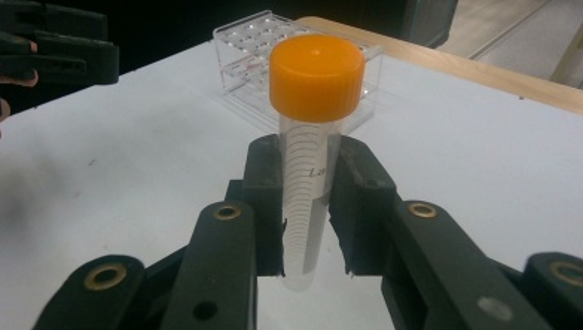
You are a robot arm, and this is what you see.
Let me know the depth of the tube at (307, 183). Report lengths in cm. Roughly is fine.
about 9 centimetres
camera to the spot at (194, 140) distance pls
Report lengths in cm. Roughly is fine.
about 32 centimetres
Which is nearer in depth, the spot at (91, 52) or the spot at (17, 284)?
the spot at (91, 52)
The spot at (580, 223) — depth? Report lengths in cm. Roughly is fine.
about 23 centimetres
How far apart, point to point, are the tube at (307, 183) and the spot at (359, 14)? Report lengths in cm. Roughly is fine.
about 147 centimetres
